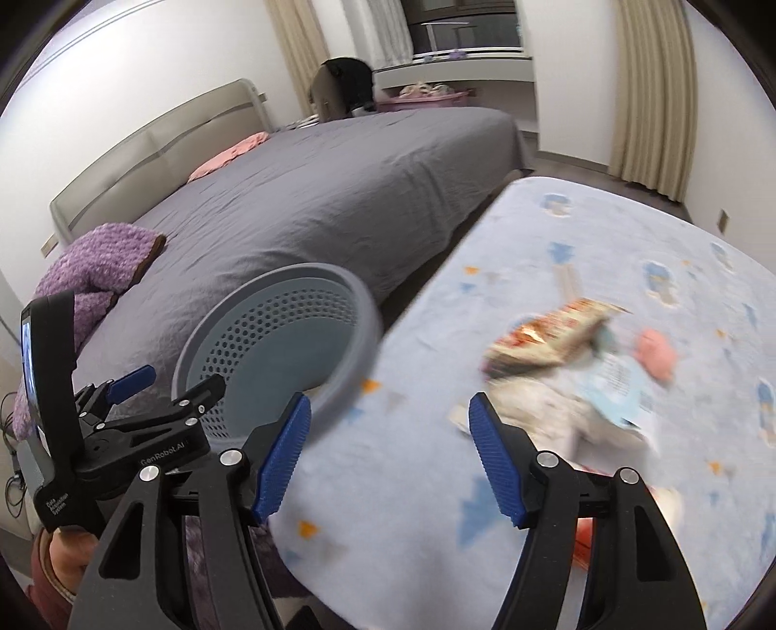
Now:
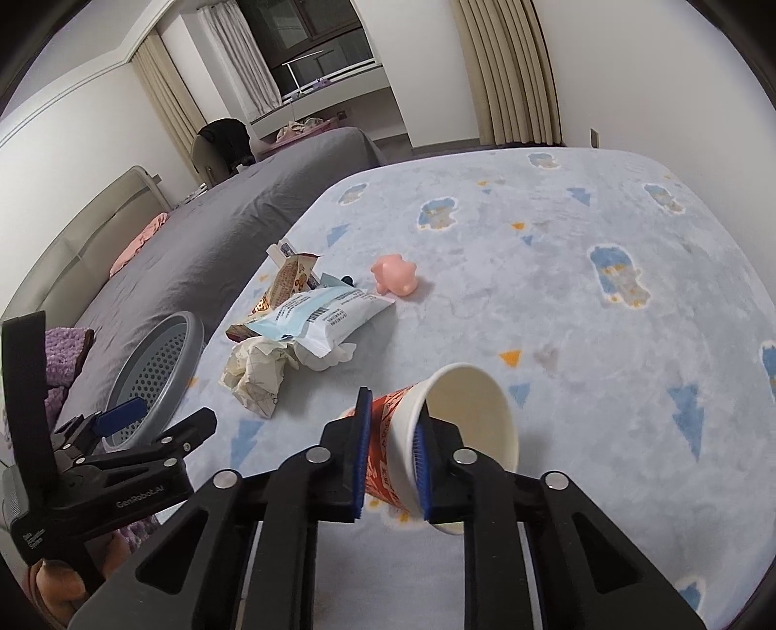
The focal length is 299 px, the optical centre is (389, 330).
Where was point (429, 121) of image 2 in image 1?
[565, 131]
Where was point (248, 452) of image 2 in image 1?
[493, 524]
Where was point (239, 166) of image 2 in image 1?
[358, 109]
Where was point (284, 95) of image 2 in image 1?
[416, 54]
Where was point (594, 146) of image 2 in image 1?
[721, 231]
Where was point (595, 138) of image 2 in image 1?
[724, 222]
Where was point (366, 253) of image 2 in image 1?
[607, 300]
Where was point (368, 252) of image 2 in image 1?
[609, 301]
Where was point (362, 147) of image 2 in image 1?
[510, 136]
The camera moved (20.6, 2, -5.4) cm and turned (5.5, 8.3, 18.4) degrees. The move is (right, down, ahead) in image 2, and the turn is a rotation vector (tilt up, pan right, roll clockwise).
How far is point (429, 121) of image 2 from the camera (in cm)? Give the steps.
Match in image 1: (565, 131)
Lens distortion: too large to triangulate
Depth ≈ 167.5 cm
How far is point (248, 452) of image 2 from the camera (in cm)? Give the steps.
Match in image 1: (493, 524)
Lens distortion: too large to triangulate
Depth ≈ 21.6 cm
